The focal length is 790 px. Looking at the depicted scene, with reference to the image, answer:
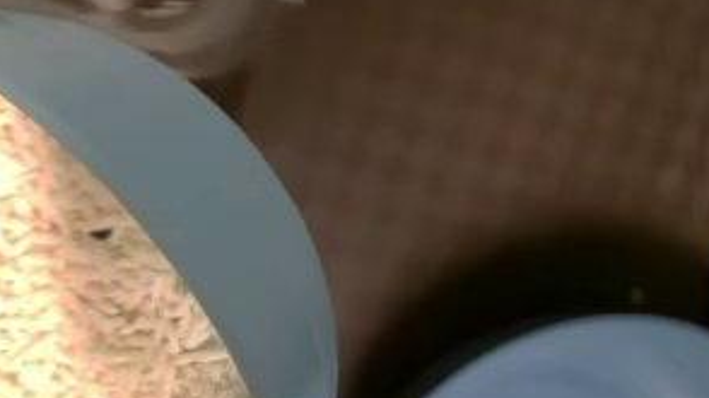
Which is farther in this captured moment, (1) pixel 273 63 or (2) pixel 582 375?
(2) pixel 582 375

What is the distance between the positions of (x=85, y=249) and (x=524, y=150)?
0.719 ft

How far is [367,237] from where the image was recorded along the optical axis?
0.996ft

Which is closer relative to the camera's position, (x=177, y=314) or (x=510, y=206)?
(x=177, y=314)

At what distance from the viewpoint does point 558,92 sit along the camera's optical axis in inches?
12.19

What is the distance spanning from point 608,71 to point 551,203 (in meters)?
0.06

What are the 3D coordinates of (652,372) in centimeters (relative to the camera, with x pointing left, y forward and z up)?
(-12.0, 32.5, -7.0)

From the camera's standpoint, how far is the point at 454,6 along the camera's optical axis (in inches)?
11.53

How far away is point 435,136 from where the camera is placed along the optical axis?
11.88 inches

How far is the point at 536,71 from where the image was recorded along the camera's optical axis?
1.002ft

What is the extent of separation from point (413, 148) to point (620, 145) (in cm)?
8.7

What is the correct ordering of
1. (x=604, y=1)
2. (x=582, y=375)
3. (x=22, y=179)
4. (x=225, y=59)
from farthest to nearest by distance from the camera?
(x=582, y=375) → (x=604, y=1) → (x=225, y=59) → (x=22, y=179)

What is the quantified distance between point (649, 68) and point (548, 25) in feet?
0.15

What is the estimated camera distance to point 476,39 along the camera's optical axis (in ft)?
0.98

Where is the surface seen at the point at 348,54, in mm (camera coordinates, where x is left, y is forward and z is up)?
(3, 287, 53)

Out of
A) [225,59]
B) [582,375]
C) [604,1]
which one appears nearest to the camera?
[225,59]

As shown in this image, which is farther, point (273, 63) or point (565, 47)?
point (565, 47)

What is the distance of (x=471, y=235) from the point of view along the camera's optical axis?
0.31 meters

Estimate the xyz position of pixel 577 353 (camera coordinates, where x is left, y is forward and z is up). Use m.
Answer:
(-0.088, 0.318, -0.061)

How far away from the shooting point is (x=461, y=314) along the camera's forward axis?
0.32m

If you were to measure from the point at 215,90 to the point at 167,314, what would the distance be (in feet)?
0.55

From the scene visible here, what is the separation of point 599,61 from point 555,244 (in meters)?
0.07

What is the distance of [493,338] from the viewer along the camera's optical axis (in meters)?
0.32
